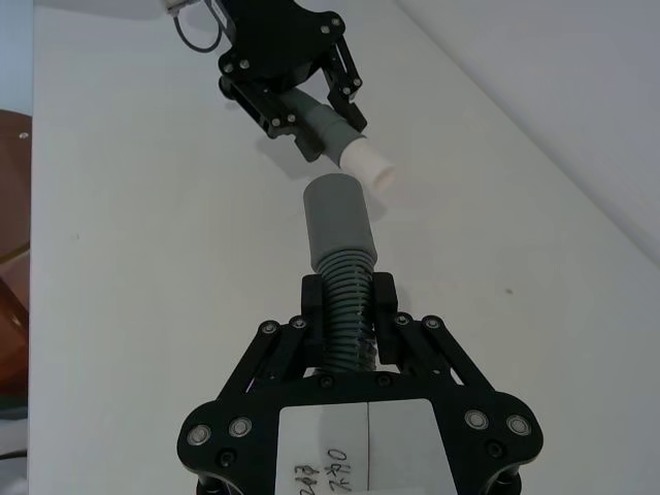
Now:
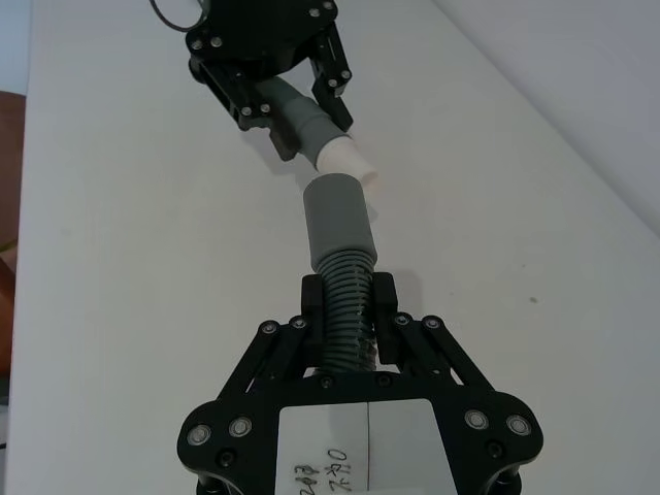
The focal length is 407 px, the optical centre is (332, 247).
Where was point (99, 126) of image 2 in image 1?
[99, 137]
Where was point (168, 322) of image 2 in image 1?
[170, 313]
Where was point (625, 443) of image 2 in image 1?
[584, 409]
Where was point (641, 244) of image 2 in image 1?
[599, 236]
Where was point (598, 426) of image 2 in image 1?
[561, 395]
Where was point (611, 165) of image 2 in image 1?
[572, 166]
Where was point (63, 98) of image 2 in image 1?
[64, 112]
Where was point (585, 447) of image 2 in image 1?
[549, 413]
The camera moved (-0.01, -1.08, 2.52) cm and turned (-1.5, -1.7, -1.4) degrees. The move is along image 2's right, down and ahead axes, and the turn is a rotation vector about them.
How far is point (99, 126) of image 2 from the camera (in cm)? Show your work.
Same point in image 1: (99, 137)
Lens distortion: small
Without the rotation = (99, 137) rotated by (1.5, 1.7, 1.4) degrees = (116, 122)
Shift in x = 116 − 99 = 17 px
Pixels from centre = 116 − 332 = -216 px
Depth = (focal length × move right − pixels from centre × move ahead) / shift = (407 × (-0.01) − (-216) × 2.52) / 17 = (-4.07 − (-544.32)) / 17 = 540.25 / 17 = 31.8 cm
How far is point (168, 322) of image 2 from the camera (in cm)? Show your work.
Same point in image 1: (170, 313)
Lens distortion: small
Without the rotation = (170, 313) rotated by (1.5, 1.7, 1.4) degrees = (183, 298)
Shift in y = 298 − 322 = -24 px
Pixels from centre = 298 − 247 = 51 px
Depth = (focal length × move down − pixels from centre × move ahead) / shift = (407 × (-1.08) − 51 × 2.52) / (-24) = (-439.56 − 128.52) / (-24) = -568.08 / (-24) = 23.7 cm
